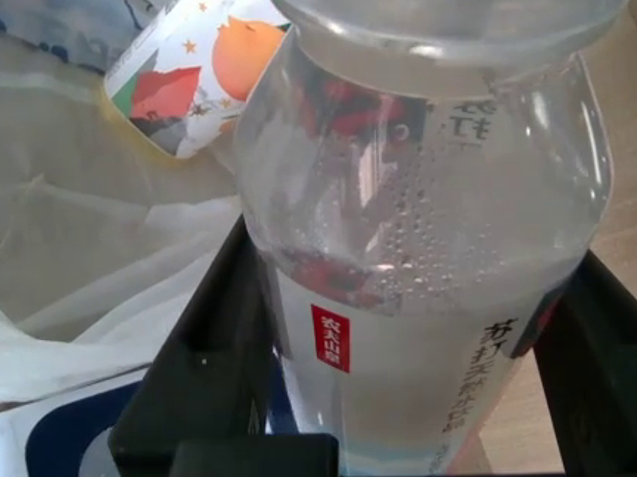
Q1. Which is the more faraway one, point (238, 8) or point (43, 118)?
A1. Point (43, 118).

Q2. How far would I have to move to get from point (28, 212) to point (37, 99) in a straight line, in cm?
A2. 5.9 centimeters.

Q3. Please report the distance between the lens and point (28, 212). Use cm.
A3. 22.2 centimeters.

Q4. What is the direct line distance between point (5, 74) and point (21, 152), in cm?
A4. 3.9 centimeters.

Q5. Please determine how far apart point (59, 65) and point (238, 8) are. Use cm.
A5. 11.2 centimeters.

